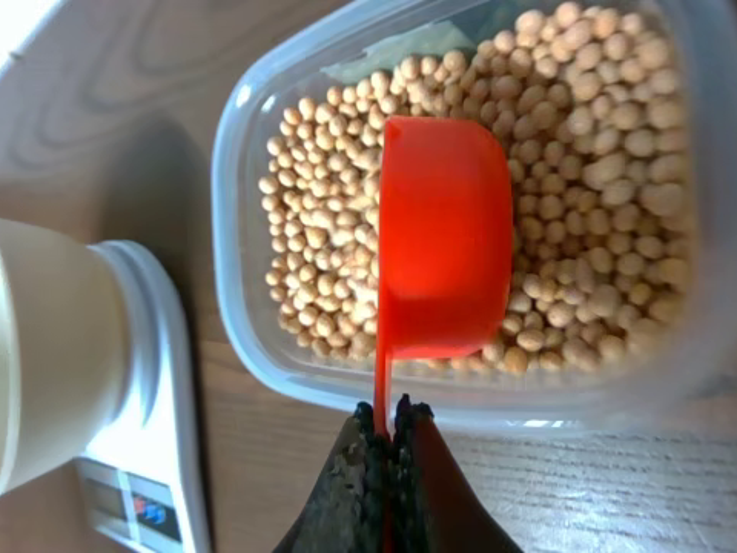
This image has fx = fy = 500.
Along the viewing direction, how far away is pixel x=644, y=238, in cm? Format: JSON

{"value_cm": 11.5}

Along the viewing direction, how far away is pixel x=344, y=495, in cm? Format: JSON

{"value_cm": 6.9}

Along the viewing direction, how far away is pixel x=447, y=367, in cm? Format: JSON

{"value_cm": 14.3}

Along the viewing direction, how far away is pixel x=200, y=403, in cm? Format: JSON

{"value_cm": 32.5}

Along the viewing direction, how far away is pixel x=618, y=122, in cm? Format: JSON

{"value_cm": 11.8}

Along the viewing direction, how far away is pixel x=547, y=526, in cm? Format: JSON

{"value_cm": 18.4}

